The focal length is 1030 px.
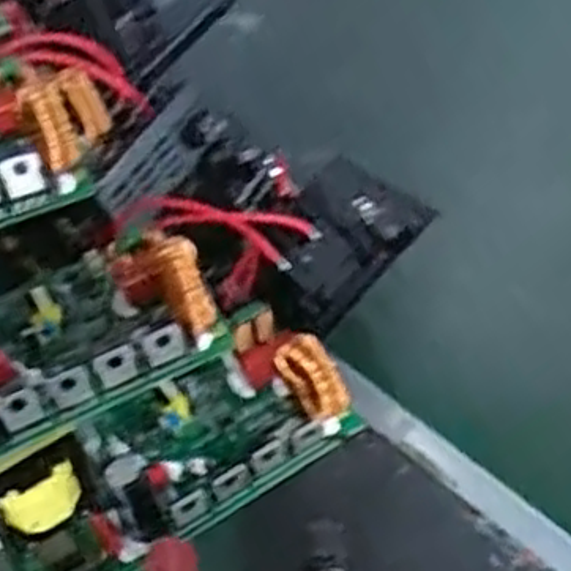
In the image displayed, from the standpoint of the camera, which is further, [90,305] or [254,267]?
[254,267]

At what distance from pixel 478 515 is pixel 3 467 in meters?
0.192

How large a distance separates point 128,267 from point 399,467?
0.146 m

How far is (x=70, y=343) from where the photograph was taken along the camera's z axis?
0.439 meters

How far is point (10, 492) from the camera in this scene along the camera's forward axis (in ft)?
1.329

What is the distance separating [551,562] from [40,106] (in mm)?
283

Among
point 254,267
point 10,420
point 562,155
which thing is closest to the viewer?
point 10,420

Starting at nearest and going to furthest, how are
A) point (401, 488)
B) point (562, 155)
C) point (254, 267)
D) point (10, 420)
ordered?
point (10, 420), point (401, 488), point (254, 267), point (562, 155)

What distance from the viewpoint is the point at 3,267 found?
0.539m

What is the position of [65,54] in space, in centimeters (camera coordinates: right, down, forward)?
(-11.0, -11.6, 52.3)

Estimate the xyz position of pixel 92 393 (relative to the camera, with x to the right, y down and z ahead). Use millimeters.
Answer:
(-75, 42, 400)

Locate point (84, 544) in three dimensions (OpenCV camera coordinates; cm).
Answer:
(-8.2, 10.7, 42.2)

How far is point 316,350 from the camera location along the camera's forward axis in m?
0.443

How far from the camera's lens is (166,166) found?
517 millimetres

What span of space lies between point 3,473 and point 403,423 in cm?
17.5

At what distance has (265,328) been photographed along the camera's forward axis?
0.477m

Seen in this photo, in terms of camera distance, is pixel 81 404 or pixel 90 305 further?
pixel 90 305

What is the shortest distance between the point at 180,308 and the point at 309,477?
10.1 cm

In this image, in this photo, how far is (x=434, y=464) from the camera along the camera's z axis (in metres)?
0.449

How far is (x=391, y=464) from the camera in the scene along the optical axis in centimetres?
44.7

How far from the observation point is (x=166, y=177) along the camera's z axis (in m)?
0.518

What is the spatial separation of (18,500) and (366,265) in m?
0.188

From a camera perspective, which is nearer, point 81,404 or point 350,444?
point 81,404
